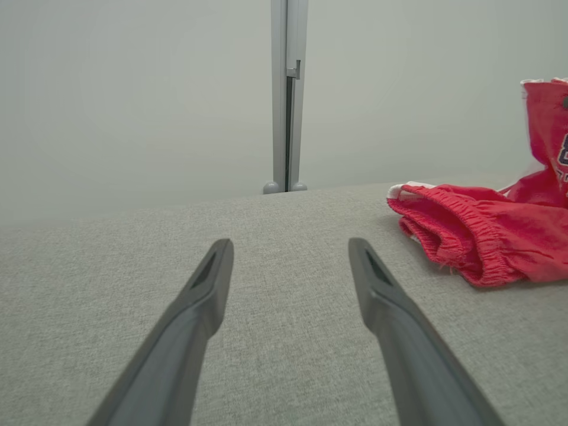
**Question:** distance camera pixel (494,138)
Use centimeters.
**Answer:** Roughly 79cm.

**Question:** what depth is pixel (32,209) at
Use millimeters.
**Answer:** I'd estimate 614mm.

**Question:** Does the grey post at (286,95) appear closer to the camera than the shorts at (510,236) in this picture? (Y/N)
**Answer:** N.

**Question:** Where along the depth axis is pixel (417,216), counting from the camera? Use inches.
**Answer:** Maybe 10in.

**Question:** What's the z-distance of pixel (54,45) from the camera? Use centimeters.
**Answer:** It's 49cm away.

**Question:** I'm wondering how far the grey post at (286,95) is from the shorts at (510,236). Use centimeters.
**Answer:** Around 53cm.

